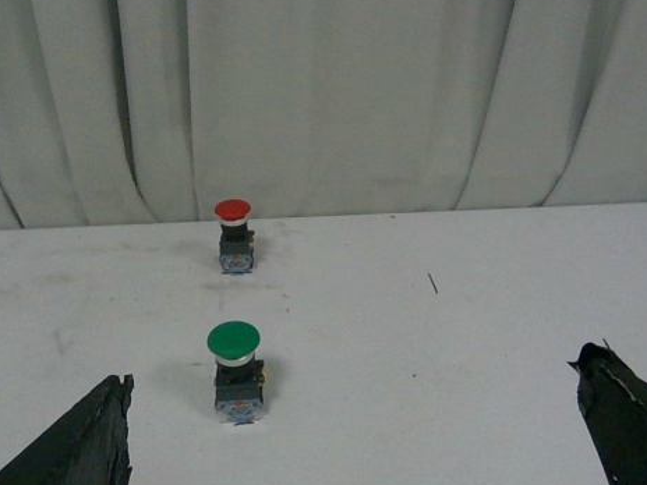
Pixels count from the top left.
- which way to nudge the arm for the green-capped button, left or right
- Left, I think.
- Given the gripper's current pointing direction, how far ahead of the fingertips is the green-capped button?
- Something like 244 millimetres.
